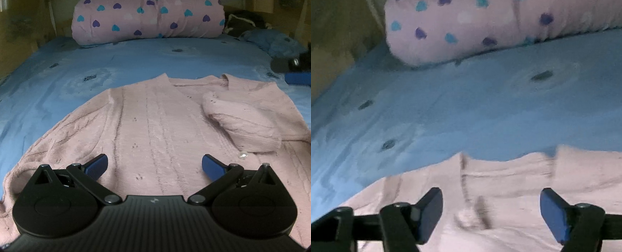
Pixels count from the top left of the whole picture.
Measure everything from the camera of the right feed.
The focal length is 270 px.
> The cardigan located at column 611, row 181 — depth (mm)?
249 mm
> the depth at the spot at column 535, row 54 (mm)?
689 mm
> Say the depth of the spot at column 530, row 24. In mm, please.
693 mm
> Give me the depth of the spot at column 451, row 31. In mm, please.
785 mm
